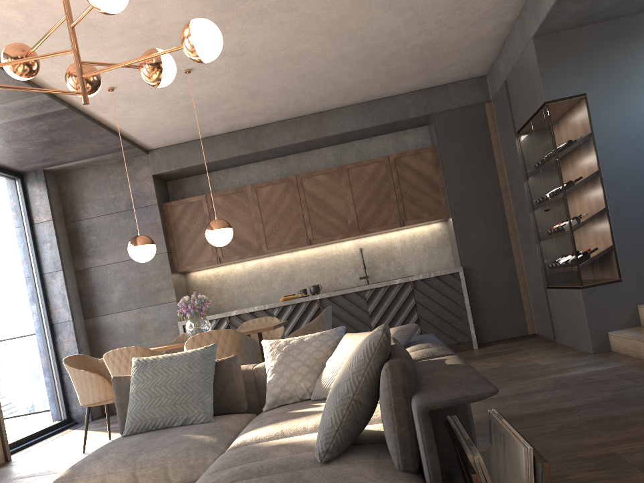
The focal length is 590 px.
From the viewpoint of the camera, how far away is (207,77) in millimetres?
5467

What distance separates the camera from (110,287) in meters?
7.16

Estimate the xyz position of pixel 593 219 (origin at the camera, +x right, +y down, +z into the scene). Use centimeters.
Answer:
(231, -18, 506)

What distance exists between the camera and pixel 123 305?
713cm

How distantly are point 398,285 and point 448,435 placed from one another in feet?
14.1

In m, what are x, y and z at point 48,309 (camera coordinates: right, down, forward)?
(-3.21, 0.79, 6.86)

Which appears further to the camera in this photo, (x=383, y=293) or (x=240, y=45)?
(x=383, y=293)

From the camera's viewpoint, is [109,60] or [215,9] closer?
[215,9]

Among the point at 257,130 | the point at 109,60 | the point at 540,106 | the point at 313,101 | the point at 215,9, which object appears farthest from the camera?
the point at 257,130

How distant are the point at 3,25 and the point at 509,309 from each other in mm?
5478

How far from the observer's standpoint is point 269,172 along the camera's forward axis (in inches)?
299

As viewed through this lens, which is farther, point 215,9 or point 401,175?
point 401,175

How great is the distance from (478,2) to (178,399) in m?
3.98

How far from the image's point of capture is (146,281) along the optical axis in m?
7.13

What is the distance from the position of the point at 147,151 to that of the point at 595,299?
5.21 metres

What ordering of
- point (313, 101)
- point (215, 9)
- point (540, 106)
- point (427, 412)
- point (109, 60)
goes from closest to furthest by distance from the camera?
point (427, 412) < point (215, 9) < point (109, 60) < point (540, 106) < point (313, 101)

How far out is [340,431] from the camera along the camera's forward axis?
193 centimetres

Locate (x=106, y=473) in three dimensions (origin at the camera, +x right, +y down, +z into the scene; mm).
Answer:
(-997, 1067, 2630)

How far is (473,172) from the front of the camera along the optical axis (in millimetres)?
6861

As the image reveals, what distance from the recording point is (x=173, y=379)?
321 cm

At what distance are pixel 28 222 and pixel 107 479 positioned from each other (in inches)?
201

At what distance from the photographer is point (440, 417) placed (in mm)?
2502

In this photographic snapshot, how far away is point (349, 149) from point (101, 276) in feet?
11.3
